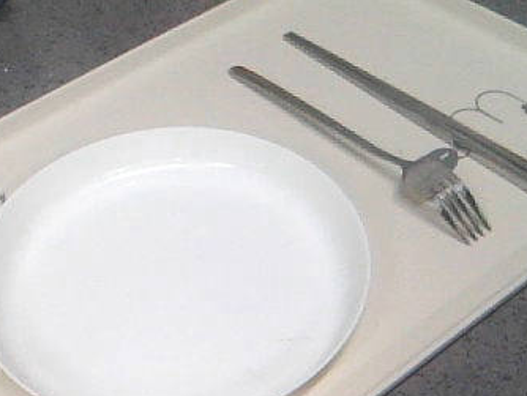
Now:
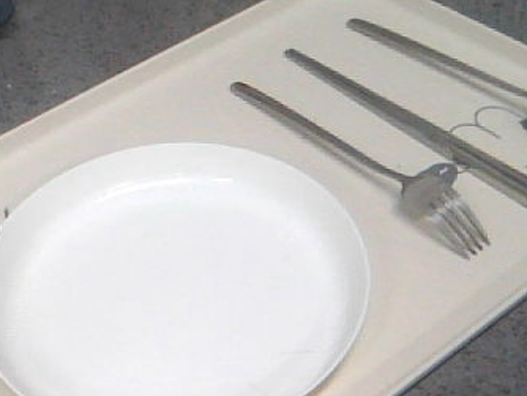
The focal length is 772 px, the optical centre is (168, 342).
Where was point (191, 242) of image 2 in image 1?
[190, 228]
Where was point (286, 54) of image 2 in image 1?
[285, 37]
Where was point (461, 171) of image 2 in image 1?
[462, 156]
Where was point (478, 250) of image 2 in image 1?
[479, 235]
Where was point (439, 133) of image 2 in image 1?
[440, 117]
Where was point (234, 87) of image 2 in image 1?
[232, 71]
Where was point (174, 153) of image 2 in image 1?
[172, 138]
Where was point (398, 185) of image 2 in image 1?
[399, 170]
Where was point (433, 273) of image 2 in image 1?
[433, 259]
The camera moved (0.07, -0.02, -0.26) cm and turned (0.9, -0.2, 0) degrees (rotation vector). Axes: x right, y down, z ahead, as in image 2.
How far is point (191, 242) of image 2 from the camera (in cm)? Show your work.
In image 1: (190, 228)
Lens distortion: small
With the camera's turn undone = (190, 228) rotated by (-0.9, 0.2, 0) degrees = (193, 240)
Shift in x = 193 - 191 = 2 px, too small to triangulate
Estimated depth ≈ 39.8 cm
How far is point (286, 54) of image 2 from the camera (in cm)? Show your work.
In image 1: (285, 37)
Lens distortion: small
With the camera's turn undone = (285, 37) rotated by (-0.9, 0.2, 0) degrees = (287, 51)
Shift in y = 51 - 54 = -3 px, too small to triangulate
Estimated depth ≈ 49.5 cm
